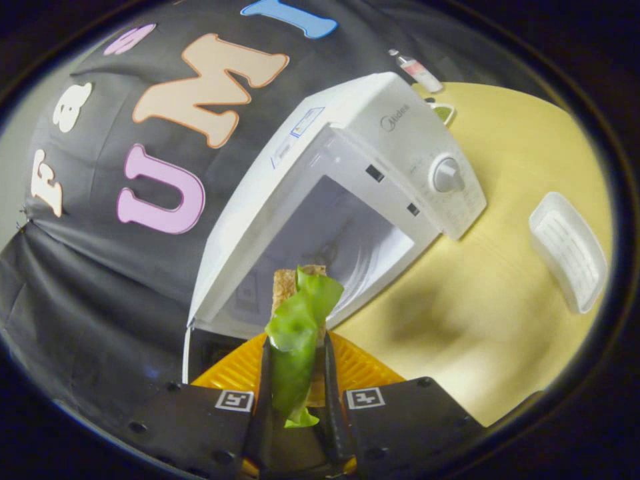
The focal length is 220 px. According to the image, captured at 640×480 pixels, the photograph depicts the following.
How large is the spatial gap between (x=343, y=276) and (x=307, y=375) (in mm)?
260

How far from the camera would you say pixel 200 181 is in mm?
491

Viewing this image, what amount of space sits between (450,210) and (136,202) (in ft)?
2.407

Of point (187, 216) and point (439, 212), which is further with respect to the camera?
point (187, 216)

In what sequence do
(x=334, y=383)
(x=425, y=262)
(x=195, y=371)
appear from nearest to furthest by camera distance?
(x=334, y=383)
(x=195, y=371)
(x=425, y=262)

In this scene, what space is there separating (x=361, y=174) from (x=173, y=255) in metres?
0.685

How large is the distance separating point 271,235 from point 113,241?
716mm

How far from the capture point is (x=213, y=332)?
242mm

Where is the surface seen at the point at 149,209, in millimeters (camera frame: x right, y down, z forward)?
(-503, -109, 478)

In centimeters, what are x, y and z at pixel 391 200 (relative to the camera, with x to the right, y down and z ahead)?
(8.0, -5.0, 22.4)

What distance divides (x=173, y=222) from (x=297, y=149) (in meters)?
0.561

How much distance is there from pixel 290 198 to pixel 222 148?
42.0 centimetres

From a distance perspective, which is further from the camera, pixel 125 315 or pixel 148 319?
pixel 148 319

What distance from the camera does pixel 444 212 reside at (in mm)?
216

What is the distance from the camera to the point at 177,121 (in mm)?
361

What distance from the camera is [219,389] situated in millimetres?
56

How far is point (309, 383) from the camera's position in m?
0.091

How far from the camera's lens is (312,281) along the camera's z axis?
0.138m

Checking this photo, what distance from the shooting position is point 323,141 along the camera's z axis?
160 mm

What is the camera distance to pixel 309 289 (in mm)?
134

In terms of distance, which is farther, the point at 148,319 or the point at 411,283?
the point at 148,319

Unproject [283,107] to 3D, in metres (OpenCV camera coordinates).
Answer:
(-0.080, -0.386, 0.443)

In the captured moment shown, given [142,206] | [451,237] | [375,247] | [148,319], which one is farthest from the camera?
[148,319]
